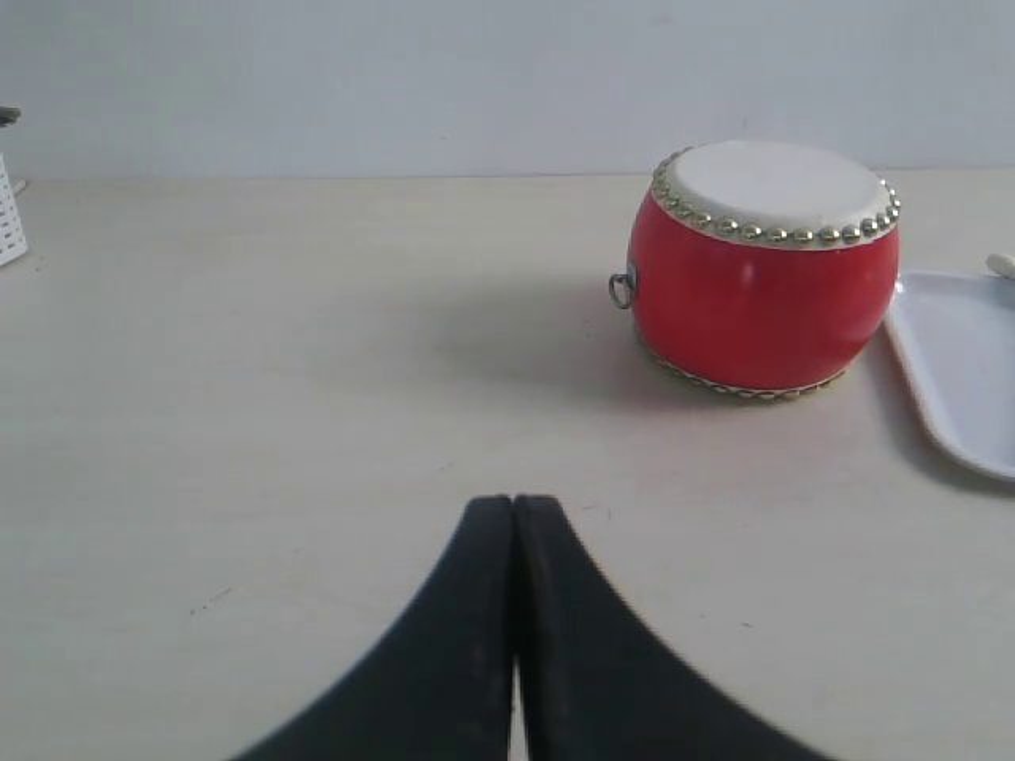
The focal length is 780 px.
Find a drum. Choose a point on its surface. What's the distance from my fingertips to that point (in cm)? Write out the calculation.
Where the fingertips would meet: at (514, 554), depth ≈ 12.0 cm
Drum: at (763, 294), depth ≈ 37.5 cm
Forward = object depth - fingertip depth = 37.5 - 12.0 = 25.5 cm
Right of the fingertips ≈ 12.3 cm
Down from the fingertips ≈ -5.7 cm
Straight-line distance = √(forward² + right² + down²) = √(25.5² + 12.3² + (-5.7)²) = 28.9 cm
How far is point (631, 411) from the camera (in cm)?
41.0
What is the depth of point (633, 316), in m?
0.447
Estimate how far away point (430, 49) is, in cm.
59.4
